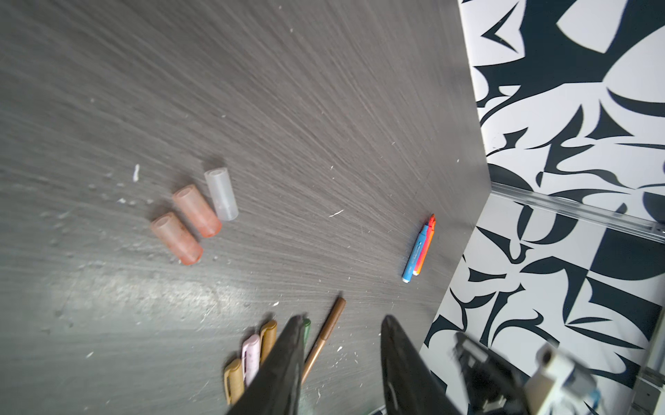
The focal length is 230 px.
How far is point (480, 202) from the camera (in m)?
0.753
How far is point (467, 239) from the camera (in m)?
0.774
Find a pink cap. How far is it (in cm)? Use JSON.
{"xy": [188, 197], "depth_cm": 15.7}
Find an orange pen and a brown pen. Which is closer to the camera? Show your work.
Orange pen: pixel (433, 219), depth ≈ 48.1 cm
Brown pen: pixel (340, 303), depth ≈ 33.3 cm
Depths: 33.3 < 48.1
Answer: brown pen
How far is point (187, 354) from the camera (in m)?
0.202
